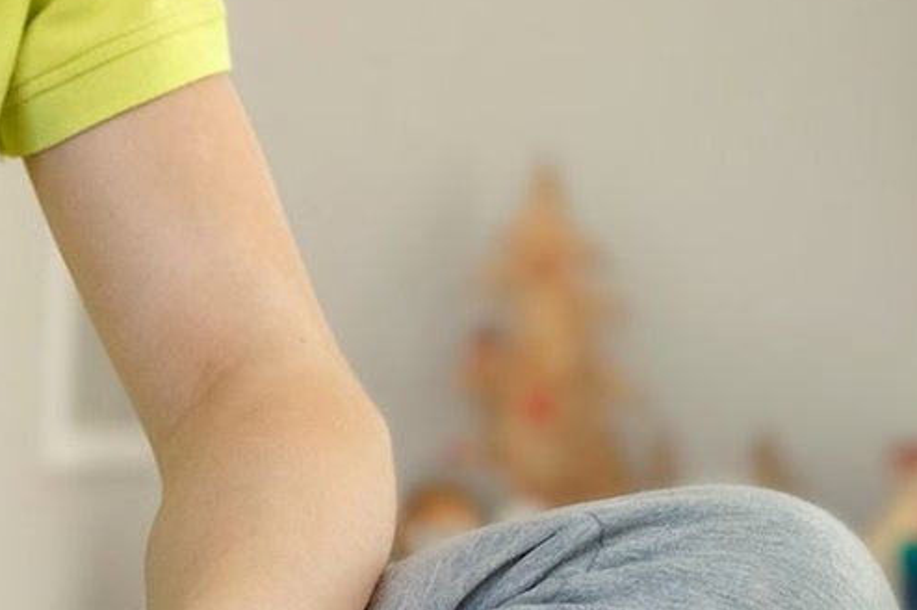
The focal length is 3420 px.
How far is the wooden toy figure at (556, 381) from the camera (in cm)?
291.4
